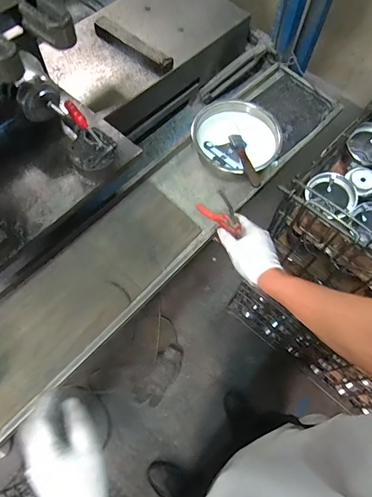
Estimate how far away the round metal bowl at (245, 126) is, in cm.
72.0
